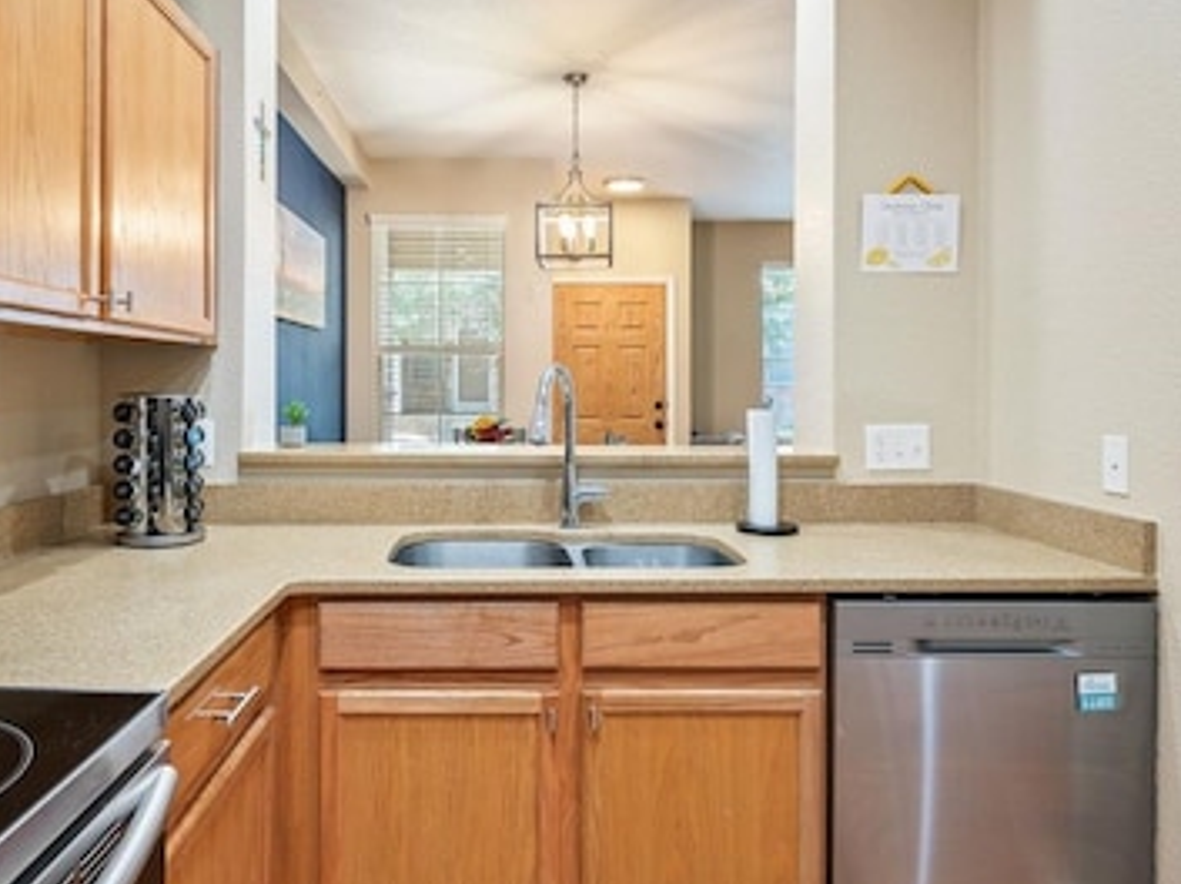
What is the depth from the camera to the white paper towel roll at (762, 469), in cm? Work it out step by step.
Edge pixels: (762, 406), (762, 532)
True span across the line of sight ≈ 29.4 cm
Span in the image = 532 − 406 = 126 px
Focal length ≈ 940 px
Depth = focal length × true span / span in the image = 940 × 29.4 / 126 = 219.3 cm
